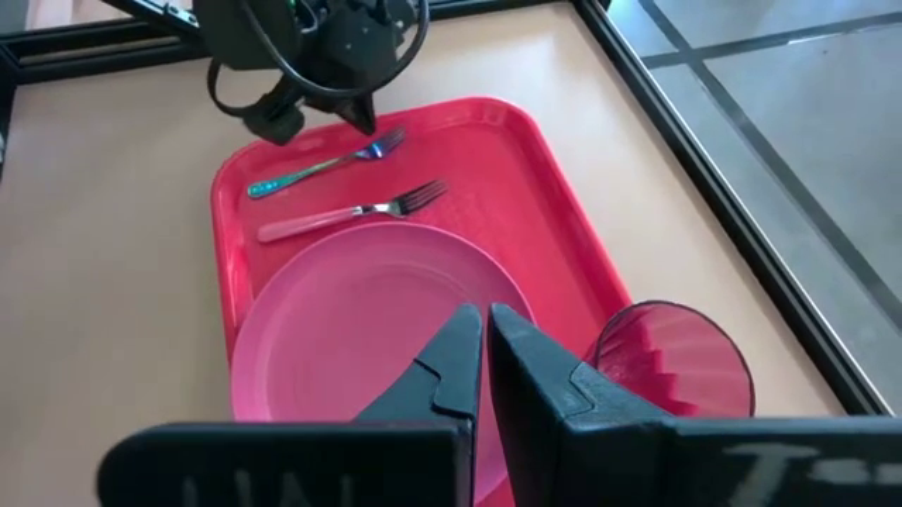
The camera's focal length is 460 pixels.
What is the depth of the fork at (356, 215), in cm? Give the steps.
Actual span ≈ 19.4 cm
Edges: (260, 241), (444, 192)
Span in the image = √((444 - 260)² + (241 - 192)²) = 190 px
Depth = focal length · actual span / span in the image = 460 · 19.4 / 190 = 47.0 cm
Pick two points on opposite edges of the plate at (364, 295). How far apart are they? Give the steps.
Actual span ≈ 23.8 cm
Edges: (232, 387), (480, 250)
Span in the image = √((480 - 232)² + (387 - 250)²) = 283 px
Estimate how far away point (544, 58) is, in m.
0.607
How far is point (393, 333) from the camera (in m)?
0.408
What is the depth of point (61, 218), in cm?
46.4
